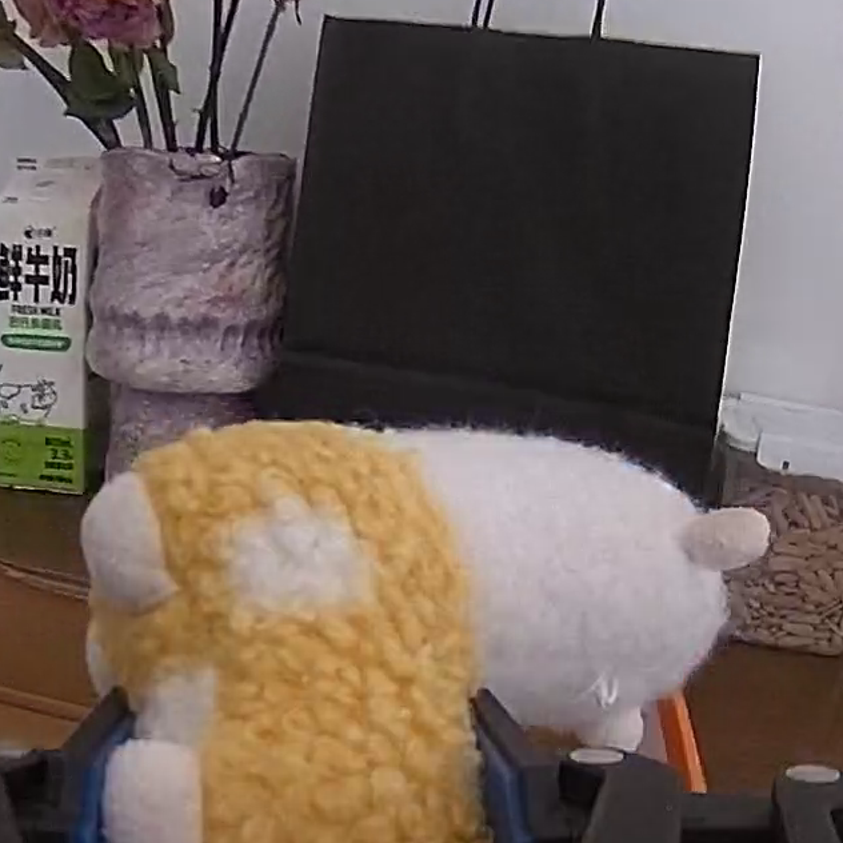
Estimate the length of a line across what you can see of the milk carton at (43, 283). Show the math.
Real size ≈ 23.4 cm
Edge pixels: (42, 161), (46, 489)
Apparent size = √((46 − 42)² + (489 − 161)²) = 328 px
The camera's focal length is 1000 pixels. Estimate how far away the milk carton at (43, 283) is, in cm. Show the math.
Distance from the camera = focal length × real size ÷ apparent size = 1000 × 23.4 ÷ 328 = 71.3 cm
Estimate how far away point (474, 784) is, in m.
0.116
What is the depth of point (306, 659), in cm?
12.2
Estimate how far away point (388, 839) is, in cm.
11.0
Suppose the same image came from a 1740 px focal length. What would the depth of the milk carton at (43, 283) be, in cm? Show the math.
Distance from the camera = focal length × real size ÷ apparent size = 1740 × 23.4 ÷ 328 = 124.1 cm
